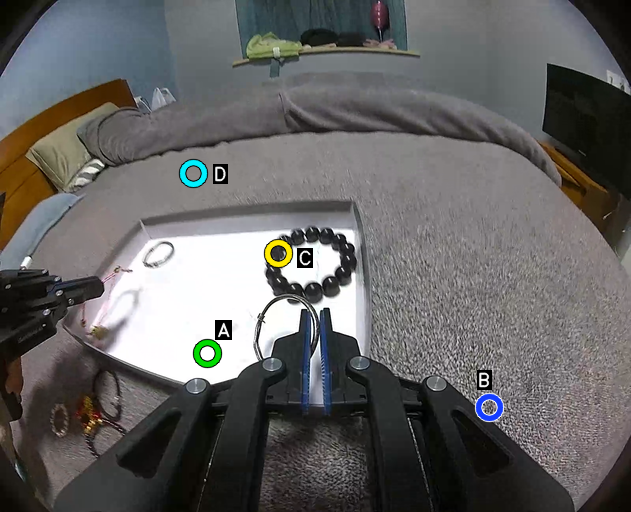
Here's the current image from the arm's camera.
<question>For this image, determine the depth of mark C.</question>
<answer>22.7cm</answer>
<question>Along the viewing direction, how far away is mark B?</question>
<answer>10.3cm</answer>
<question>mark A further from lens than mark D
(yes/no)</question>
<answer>No</answer>
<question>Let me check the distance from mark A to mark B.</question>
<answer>20.7cm</answer>
